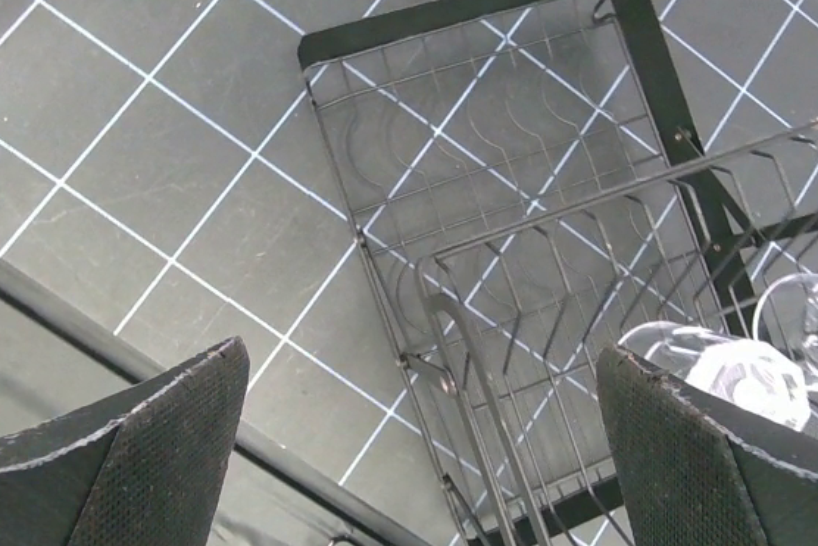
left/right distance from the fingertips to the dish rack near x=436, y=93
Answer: 6 millimetres right
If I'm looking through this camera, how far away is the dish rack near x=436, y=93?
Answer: 498 millimetres
